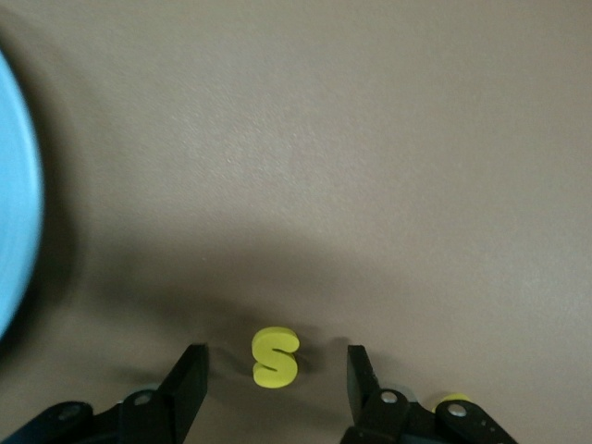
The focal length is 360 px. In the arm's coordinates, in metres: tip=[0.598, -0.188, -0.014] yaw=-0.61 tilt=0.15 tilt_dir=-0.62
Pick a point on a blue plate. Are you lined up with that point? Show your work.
Blue plate: pixel (15, 185)
Going straight down, the gripper lands at: (276, 361)
Offset right in the picture ≈ -0.093 m
Offset up in the picture ≈ 0.080 m
Picture right, in the arm's axes = (cos(yaw), sin(yaw)) = (cos(-0.61), sin(-0.61)) = (0.820, -0.573)
Picture up, in the arm's axes = (-sin(yaw), cos(yaw)) = (0.573, 0.820)
Move = offset right × picture right + offset up × picture up = -0.093 × (0.820, -0.573) + 0.080 × (0.573, 0.820) = (-0.030, 0.119) m
Goal = tip + move = (0.598, -0.188) + (-0.030, 0.119) = (0.568, -0.069) m
Length of the move = √((-0.030)² + 0.119²) = 0.123 m
Lined up (within 0.02 m)? 0.123 ≥ 0.02, so no
